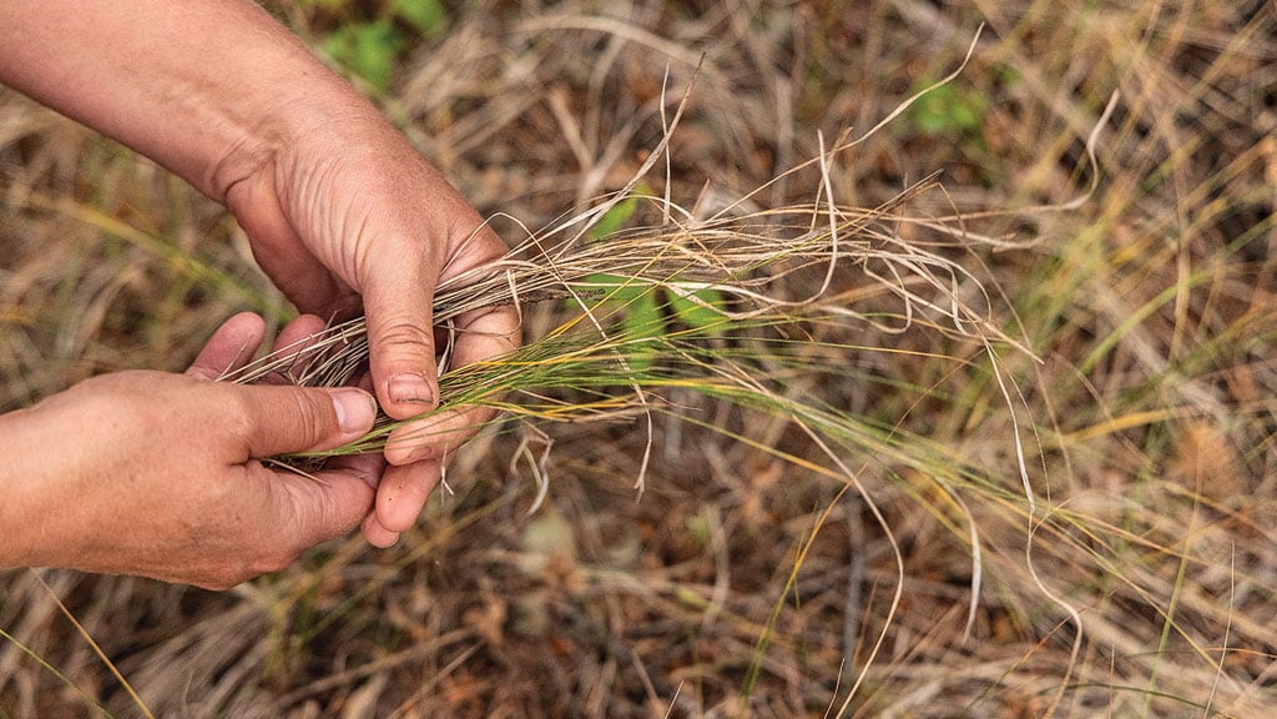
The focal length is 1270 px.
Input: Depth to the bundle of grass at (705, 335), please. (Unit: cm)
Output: 47.7 cm
